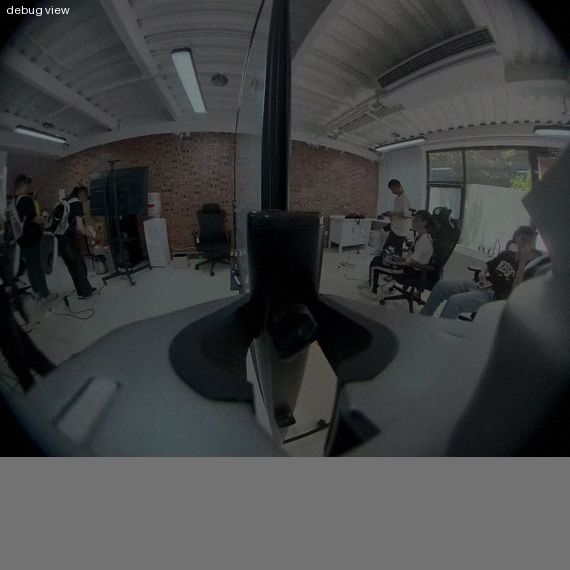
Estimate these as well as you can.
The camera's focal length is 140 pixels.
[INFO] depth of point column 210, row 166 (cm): 229
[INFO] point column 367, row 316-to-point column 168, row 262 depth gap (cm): 208
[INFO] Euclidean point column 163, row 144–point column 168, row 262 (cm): 217
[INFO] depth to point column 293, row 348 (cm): 7
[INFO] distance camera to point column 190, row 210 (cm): 232
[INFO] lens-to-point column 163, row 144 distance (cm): 190
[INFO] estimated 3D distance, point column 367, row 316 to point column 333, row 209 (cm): 346
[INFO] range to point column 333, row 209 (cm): 332
